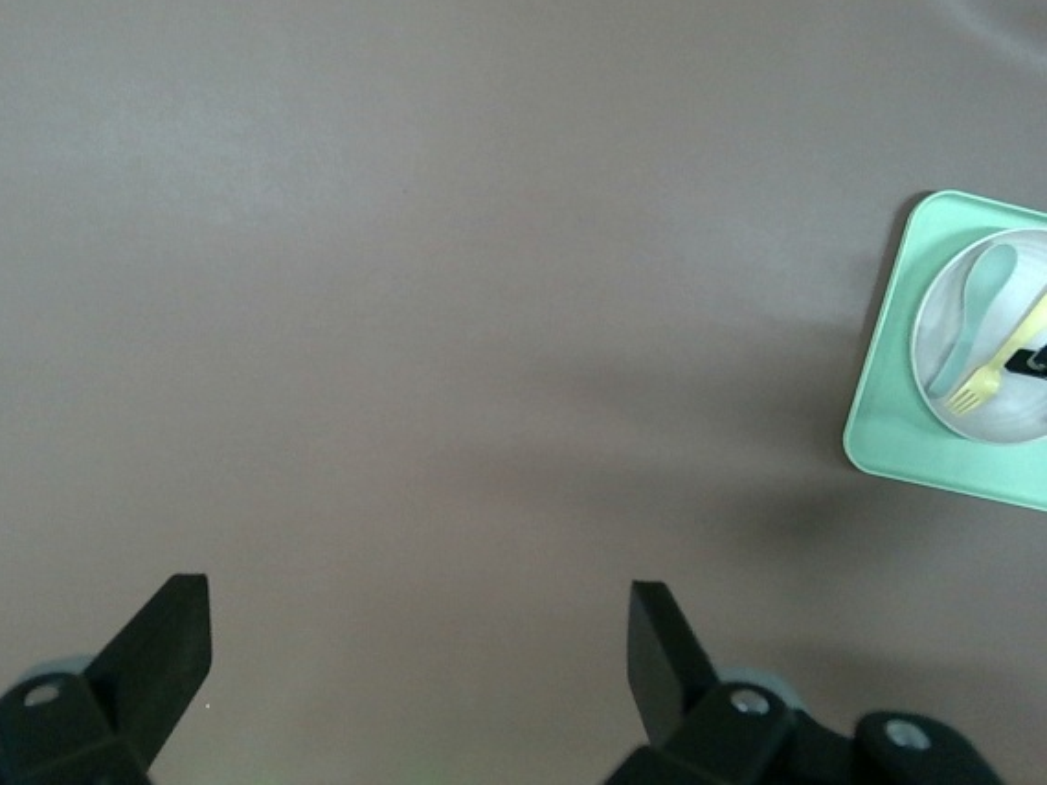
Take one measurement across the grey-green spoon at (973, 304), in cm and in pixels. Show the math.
Physical size ≈ 14.8 cm
Endpoints: (927, 394), (1004, 246)
Apparent size = √((1004 - 927)² + (394 - 246)²) = 167 px
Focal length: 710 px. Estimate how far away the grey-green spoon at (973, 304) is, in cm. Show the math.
Distance = focal length · physical size / apparent size = 710 · 14.8 / 167 = 62.9 cm
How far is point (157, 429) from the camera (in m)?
0.631
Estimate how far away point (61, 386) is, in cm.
62.2
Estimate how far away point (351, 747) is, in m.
0.681
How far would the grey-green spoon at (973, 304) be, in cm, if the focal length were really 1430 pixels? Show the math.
Distance = focal length · physical size / apparent size = 1430 · 14.8 / 167 = 126.7 cm
